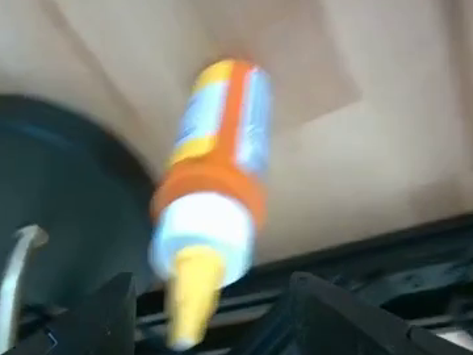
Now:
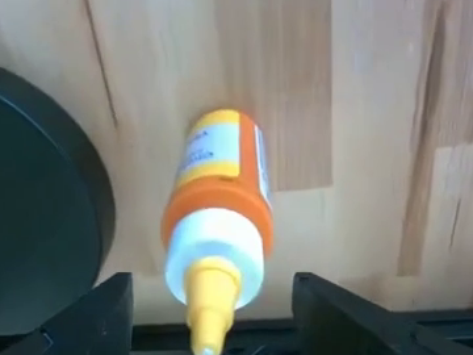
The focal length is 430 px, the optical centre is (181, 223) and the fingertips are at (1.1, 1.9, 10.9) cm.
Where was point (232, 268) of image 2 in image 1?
[212, 252]
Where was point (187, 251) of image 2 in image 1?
[167, 244]
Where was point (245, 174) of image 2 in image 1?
[220, 145]
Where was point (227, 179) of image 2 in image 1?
[199, 159]
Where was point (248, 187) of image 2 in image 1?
[221, 161]
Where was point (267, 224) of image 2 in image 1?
[248, 195]
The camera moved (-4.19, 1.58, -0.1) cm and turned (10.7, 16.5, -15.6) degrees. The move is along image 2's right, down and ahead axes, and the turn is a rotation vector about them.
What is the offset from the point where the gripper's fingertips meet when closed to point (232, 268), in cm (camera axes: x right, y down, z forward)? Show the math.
Match in image 1: (212, 252)
Lens distortion: small
Without the rotation = (212, 252) rotated by (-10.7, -16.5, 15.6) degrees = (66, 326)
Disparity in x = 66 - 232 = -166 px
Pixels from centre = 66 - 181 = -115 px
Depth = (focal length · move right - pixels from centre · move ahead) / disparity = (430 · (-4.19) - (-115) · (-0.1)) / (-166) = (-1801.7 - 11.5) / (-166) = -1813.2 / (-166) = 10.9 cm
Right of the camera = (x - centre x) · depth / focal length = (232 - 181) · 10.9 / 430 = 1.3 cm
Down from the camera = (y - centre y) · depth / focal length = (268 - 223) · 10.9 / 430 = 1.1 cm
Offset = (right, down, depth) - fingertips = (1.3, 1.1, 10.9) - (1.1, 1.9, 10.9) = (0.2, -0.8, 0.0) cm
Between the fingers? yes
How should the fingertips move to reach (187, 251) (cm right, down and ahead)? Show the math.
Match in image 1: (167, 244)
Lens distortion: small
Without the rotation = (167, 244) rotated by (-10.7, -16.5, 15.6) degrees = (20, 306)
Disparity in x = 20 - 187 = -167 px
Pixels from centre = 20 - 181 = -161 px
Depth = (focal length · move right - pixels from centre · move ahead) / disparity = (430 · (-4.19) - (-161) · (-0.1)) / (-167) = (-1801.7 - 16.1) / (-167) = -1817.8 / (-167) = 10.9 cm
Right of the camera = (x - centre x) · depth / focal length = (187 - 181) · 10.9 / 430 = 0.2 cm
Down from the camera = (y - centre y) · depth / focal length = (251 - 223) · 10.9 / 430 = 0.7 cm
Offset = (right, down, depth) - fingertips = (0.2, 0.7, 10.9) - (1.1, 1.9, 10.9) = (-0.9, -1.2, 0.0) cm
Between the fingers? maybe
